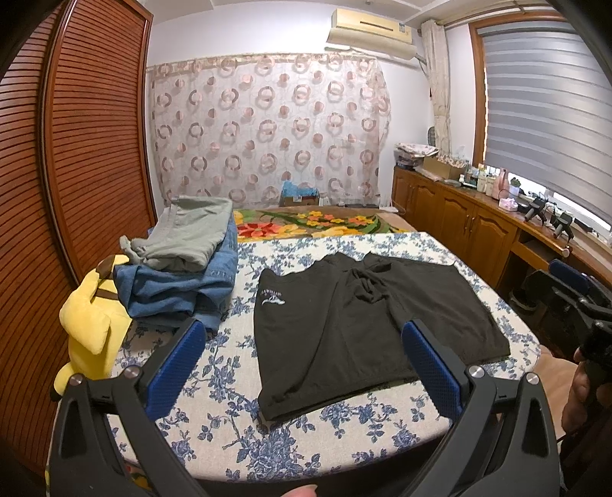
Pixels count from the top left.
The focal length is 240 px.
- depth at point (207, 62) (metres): 1.444
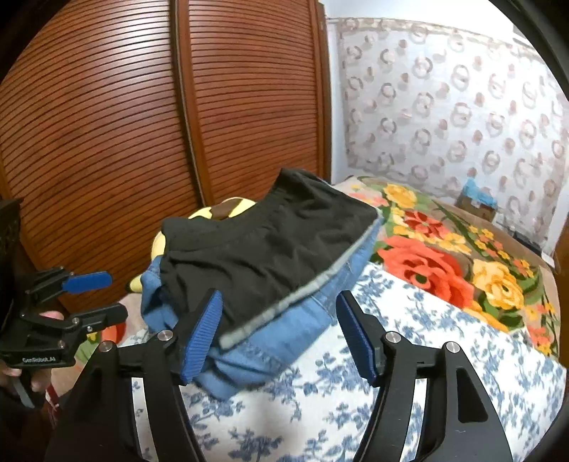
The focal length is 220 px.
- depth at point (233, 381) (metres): 0.178
